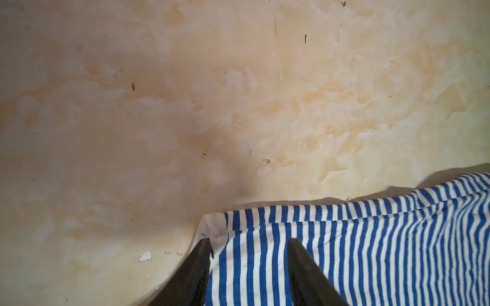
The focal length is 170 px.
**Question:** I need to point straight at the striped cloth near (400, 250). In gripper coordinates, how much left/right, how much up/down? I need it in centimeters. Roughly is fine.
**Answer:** 14 cm to the right / 6 cm down

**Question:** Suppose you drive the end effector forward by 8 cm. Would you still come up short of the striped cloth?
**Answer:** Nope

